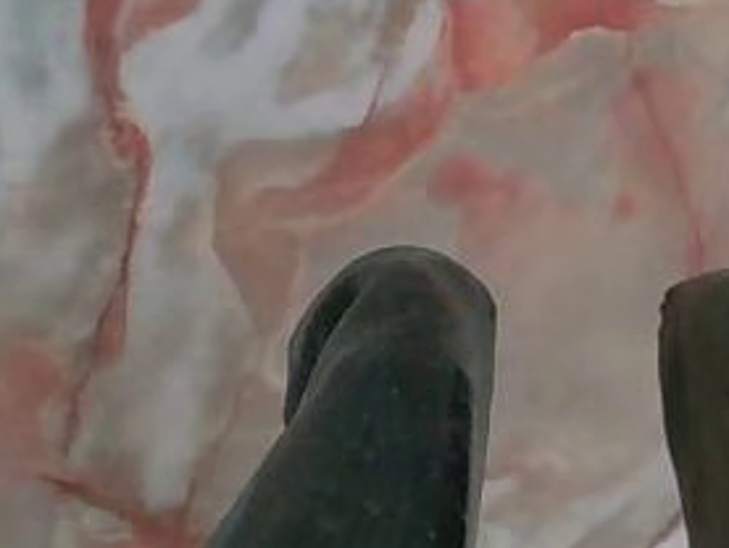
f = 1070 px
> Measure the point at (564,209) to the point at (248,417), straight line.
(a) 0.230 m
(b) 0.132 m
(b) 0.132 m
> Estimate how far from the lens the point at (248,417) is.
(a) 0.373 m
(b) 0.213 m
(a) 0.373 m
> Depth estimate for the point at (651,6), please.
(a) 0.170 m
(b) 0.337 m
(b) 0.337 m
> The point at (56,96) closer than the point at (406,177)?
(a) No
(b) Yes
(b) Yes
